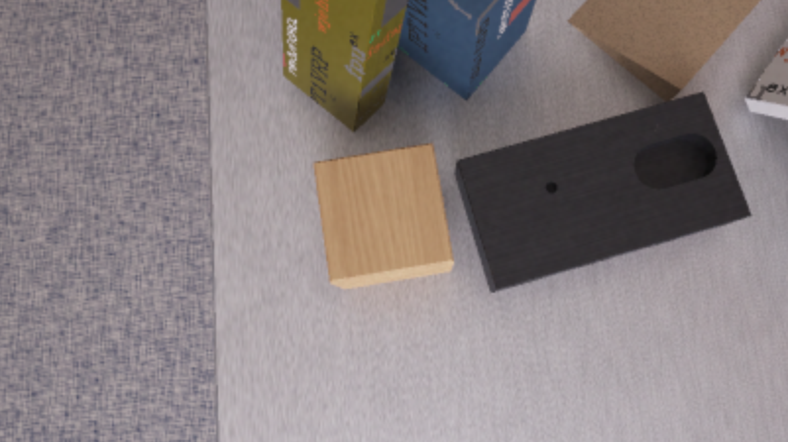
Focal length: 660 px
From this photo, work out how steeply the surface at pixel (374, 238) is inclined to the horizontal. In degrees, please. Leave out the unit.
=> 0
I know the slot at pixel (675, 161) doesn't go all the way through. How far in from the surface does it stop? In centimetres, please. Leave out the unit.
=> 1.2
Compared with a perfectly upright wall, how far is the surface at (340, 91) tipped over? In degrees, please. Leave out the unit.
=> 17
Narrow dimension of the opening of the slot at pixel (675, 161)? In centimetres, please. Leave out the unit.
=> 2.3
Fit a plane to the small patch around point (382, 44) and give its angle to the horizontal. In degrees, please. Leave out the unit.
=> 90
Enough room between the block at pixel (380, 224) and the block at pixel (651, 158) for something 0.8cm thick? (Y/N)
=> Y.
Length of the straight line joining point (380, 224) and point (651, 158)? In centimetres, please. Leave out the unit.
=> 14.5
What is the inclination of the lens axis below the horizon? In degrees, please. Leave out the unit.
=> 81
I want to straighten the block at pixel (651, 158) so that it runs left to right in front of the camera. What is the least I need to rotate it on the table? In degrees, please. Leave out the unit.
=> 16
